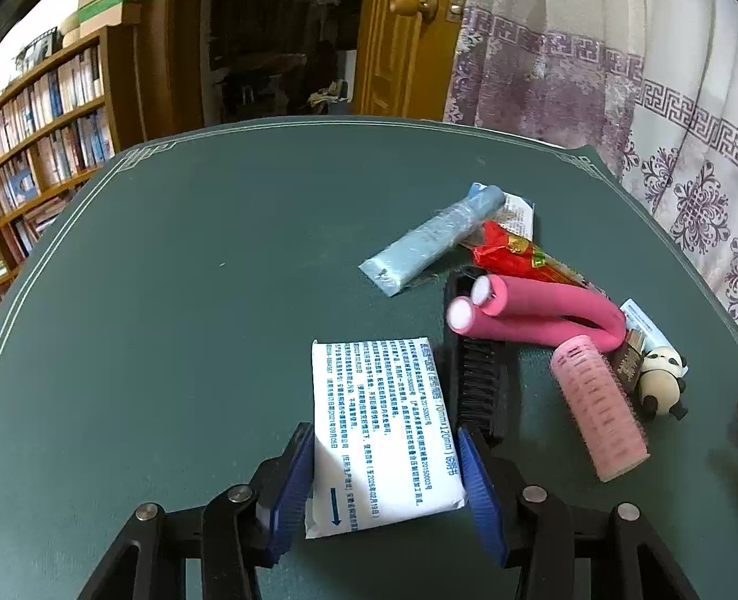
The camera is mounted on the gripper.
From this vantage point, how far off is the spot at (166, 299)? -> Approx. 18.3cm.
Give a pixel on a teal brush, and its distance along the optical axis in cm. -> No teal brush in this image.
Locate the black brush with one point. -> (476, 381)
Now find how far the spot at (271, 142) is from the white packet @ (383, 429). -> Approx. 37.5cm.
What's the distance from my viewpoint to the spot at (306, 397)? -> Approx. 14.8cm.
